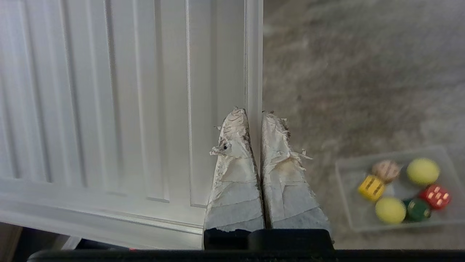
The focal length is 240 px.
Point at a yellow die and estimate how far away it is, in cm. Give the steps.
Position in the image: (371, 188)
Edges: (366, 198), (378, 177)
Size in the image = sqrt((378 - 366)^2 + (198 - 177)^2) = 24 px
Physical size: about 6.6 cm
Distance from the camera = focal length * physical size / size in the image = 240 * 6.6 / 24 = 66.0 cm
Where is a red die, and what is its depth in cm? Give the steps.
Position in the image: (435, 197)
Edges: (428, 204), (443, 188)
Size in the image = sqrt((443 - 428)^2 + (204 - 188)^2) = 22 px
Physical size: about 5.5 cm
Distance from the camera = focal length * physical size / size in the image = 240 * 5.5 / 22 = 60.0 cm
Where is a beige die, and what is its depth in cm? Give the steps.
Position in the image: (385, 170)
Edges: (378, 178), (395, 161)
Size in the image = sqrt((395 - 378)^2 + (178 - 161)^2) = 24 px
Physical size: about 6.4 cm
Distance from the camera = focal length * physical size / size in the image = 240 * 6.4 / 24 = 64.0 cm
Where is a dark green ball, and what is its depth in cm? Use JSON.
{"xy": [417, 210], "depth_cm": 58.4}
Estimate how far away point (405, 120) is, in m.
0.710
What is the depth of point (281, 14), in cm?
96.5
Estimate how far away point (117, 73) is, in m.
0.196
